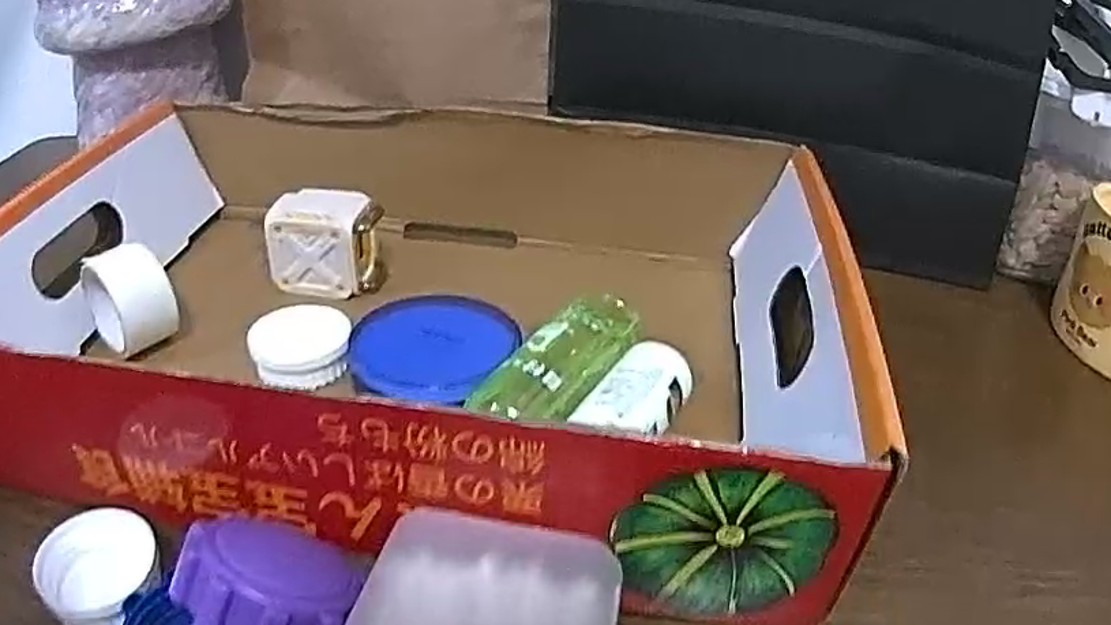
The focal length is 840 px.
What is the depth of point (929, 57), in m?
0.341
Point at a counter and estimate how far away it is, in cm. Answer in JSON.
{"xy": [967, 571], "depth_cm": 24.4}
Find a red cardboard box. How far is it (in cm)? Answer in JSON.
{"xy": [383, 483], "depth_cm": 22.0}
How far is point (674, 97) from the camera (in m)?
0.391
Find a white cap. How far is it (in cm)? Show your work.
Pixel: (296, 347)
Opposite edges: (247, 347), (348, 347)
Apparent span = 348 − 247 = 101 px
Actual span ≈ 4.0 cm
Distance = focal length × actual span / apparent span = 840 × 4.0 / 101 = 33.3 cm
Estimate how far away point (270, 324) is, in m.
0.325
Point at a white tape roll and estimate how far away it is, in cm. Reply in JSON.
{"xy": [131, 299], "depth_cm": 31.1}
